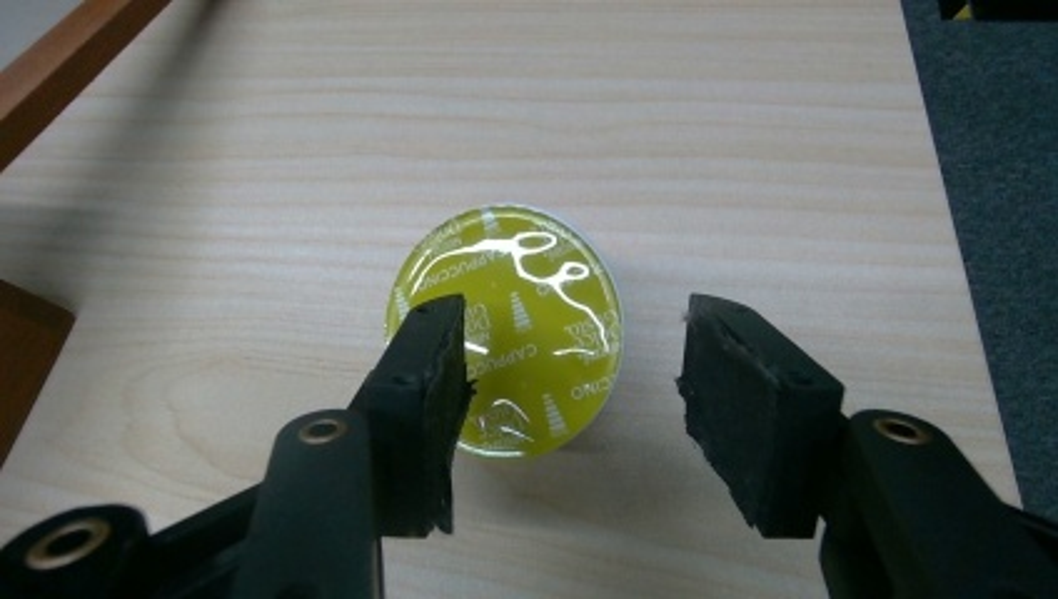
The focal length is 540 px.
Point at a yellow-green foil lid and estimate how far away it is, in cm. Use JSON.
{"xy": [505, 255], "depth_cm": 9.1}
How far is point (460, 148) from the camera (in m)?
0.177
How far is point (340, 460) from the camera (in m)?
0.061
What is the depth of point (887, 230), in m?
0.146
